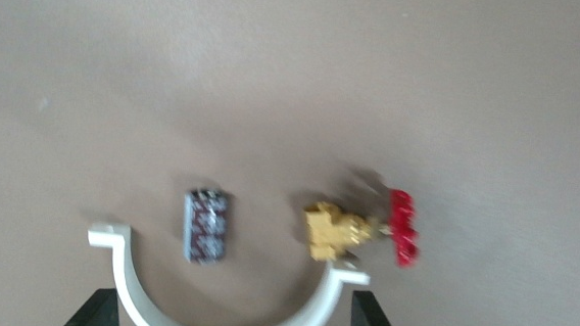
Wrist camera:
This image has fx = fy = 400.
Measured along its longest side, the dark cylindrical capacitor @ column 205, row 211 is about 5.0 cm.
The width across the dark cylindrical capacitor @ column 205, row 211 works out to 2.8 cm.
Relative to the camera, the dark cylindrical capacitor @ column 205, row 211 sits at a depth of 26.5 cm.
